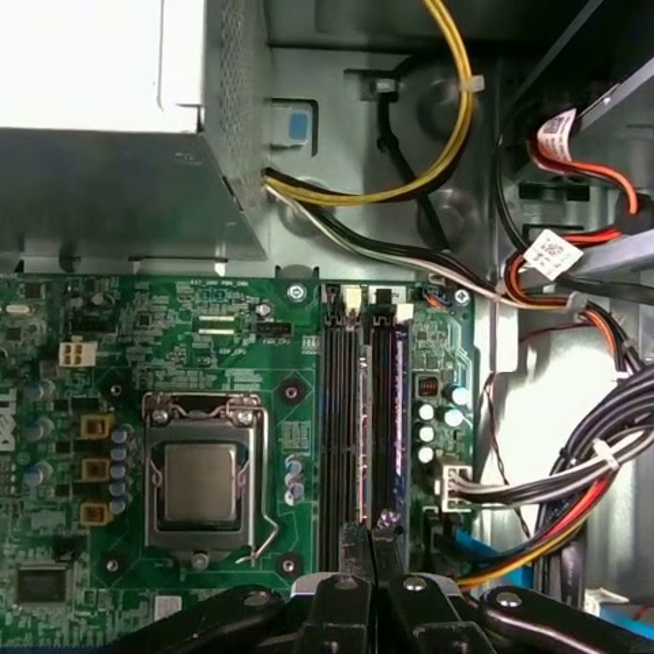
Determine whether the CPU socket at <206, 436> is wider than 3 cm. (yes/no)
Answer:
yes
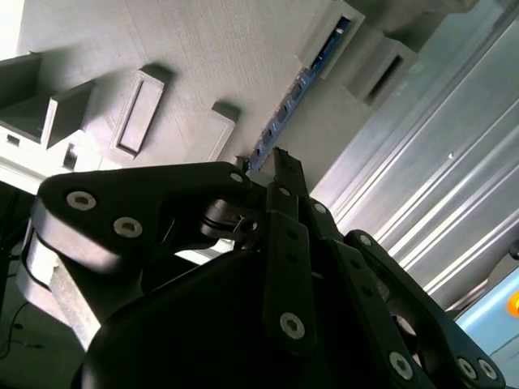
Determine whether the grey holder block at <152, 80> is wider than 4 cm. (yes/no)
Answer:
no
